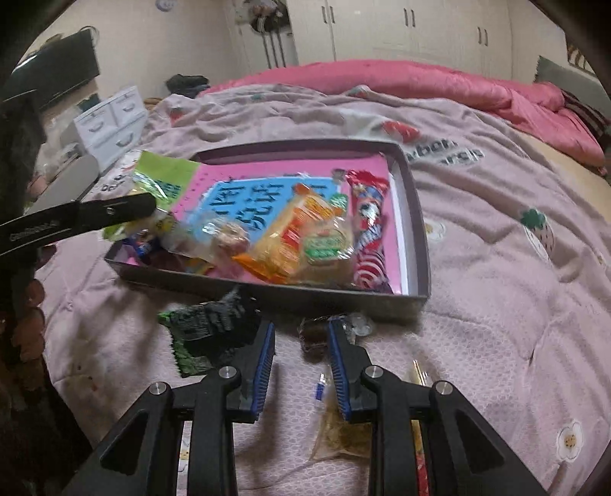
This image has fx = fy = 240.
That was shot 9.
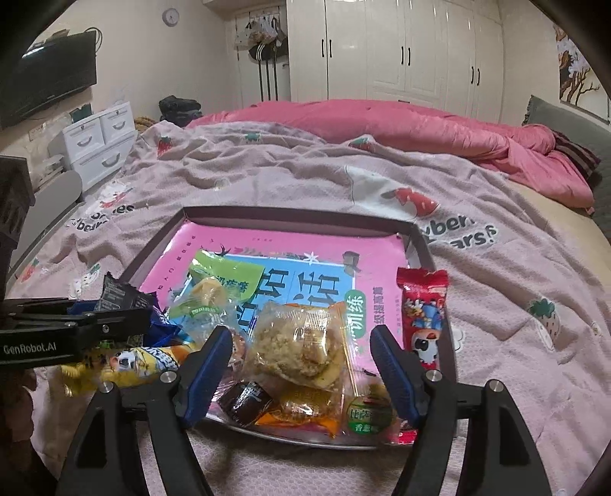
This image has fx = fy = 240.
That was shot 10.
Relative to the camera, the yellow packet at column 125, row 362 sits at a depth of 11 centimeters.
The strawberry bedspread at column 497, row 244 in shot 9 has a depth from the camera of 17 centimeters.
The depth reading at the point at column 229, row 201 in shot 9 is 26 centimeters.
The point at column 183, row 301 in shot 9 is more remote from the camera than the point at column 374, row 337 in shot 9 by 4 centimeters.
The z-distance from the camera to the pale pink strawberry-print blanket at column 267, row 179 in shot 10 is 37 centimeters.
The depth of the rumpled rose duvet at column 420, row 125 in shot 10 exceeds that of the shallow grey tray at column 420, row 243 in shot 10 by 31 centimeters.
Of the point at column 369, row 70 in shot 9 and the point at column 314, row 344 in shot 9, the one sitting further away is the point at column 369, row 70 in shot 9.
